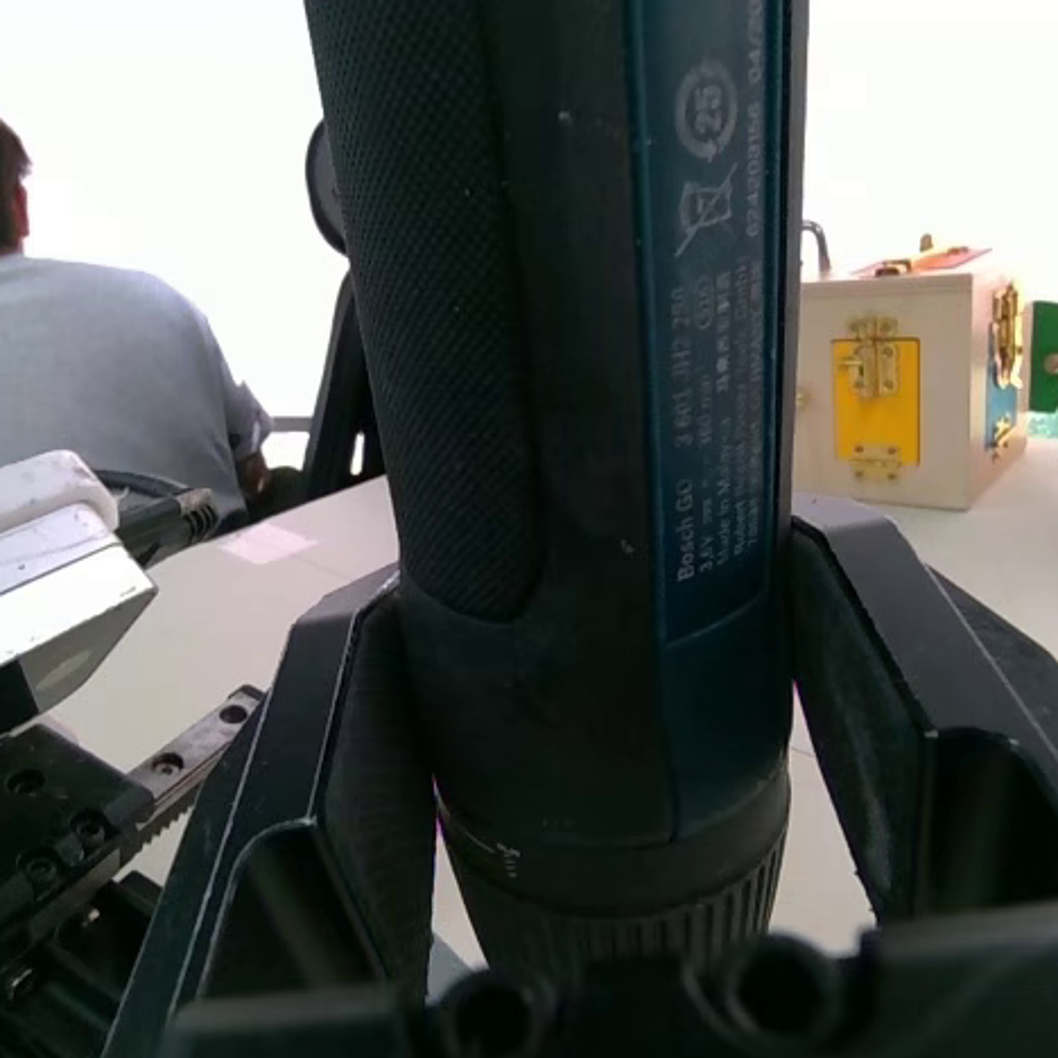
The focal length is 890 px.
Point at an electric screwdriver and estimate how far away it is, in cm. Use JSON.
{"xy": [573, 175], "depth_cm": 6.1}
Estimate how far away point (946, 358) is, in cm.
48.3
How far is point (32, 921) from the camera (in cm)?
13.7
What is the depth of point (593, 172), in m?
0.060
